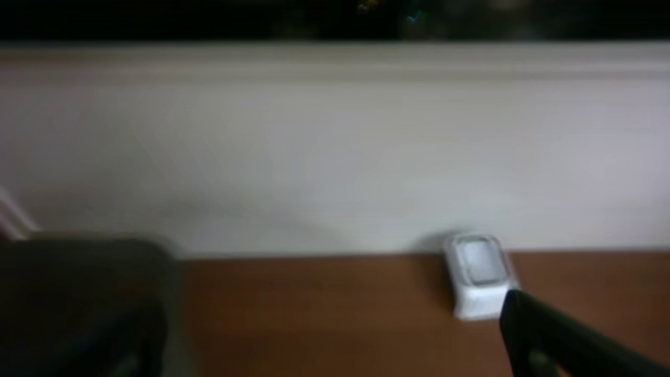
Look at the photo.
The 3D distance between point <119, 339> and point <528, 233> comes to 719 mm.
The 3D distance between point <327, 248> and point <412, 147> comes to 274 mm.
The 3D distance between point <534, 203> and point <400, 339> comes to 335 mm.
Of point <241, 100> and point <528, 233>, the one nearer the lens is point <241, 100>.
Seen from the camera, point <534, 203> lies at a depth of 601 mm.
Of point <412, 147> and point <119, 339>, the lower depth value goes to point <119, 339>.
